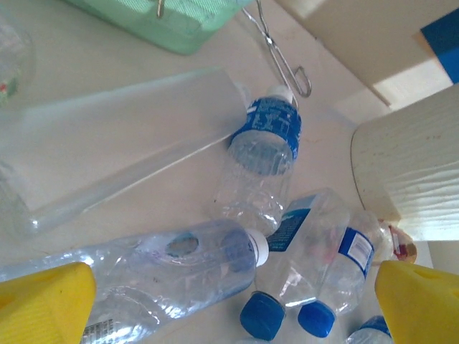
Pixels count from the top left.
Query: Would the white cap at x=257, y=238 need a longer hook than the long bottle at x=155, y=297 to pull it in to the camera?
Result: yes
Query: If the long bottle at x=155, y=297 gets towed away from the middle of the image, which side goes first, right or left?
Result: left
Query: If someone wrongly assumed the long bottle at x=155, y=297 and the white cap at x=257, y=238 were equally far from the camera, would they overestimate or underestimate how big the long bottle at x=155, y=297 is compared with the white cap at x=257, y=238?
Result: overestimate
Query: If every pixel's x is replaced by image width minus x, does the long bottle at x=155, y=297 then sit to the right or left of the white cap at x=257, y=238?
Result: right
